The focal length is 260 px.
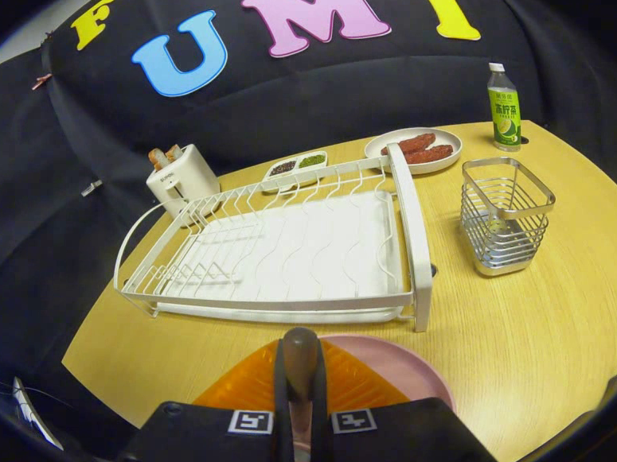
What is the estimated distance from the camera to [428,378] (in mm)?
160

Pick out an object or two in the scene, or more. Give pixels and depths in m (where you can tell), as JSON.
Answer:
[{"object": "brown handle", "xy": [300, 351]}, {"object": "white dish rack", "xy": [279, 258], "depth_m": 0.366}, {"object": "wooden table", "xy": [542, 339]}, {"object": "pink plate", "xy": [399, 358], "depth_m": 0.187}, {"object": "wire basket", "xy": [506, 215]}]

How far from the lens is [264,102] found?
2.107ft

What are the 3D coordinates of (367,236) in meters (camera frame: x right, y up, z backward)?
(0.078, -0.008, -0.338)

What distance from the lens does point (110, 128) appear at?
67.9cm

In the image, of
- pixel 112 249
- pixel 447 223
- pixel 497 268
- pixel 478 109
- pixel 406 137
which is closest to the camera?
pixel 497 268

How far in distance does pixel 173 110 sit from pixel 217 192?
39.2 centimetres

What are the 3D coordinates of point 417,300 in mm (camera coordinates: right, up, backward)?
(81, -59, -174)

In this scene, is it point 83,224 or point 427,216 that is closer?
point 427,216

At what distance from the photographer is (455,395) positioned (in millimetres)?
144

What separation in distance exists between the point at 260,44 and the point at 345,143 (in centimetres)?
40.9

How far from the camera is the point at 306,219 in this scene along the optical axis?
0.418m

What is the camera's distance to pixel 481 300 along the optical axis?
207mm

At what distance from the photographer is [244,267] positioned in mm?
378

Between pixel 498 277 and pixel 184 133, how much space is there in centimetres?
87.8

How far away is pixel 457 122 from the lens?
23.92 inches

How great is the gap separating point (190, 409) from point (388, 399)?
0.239ft

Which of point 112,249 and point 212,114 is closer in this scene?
point 212,114
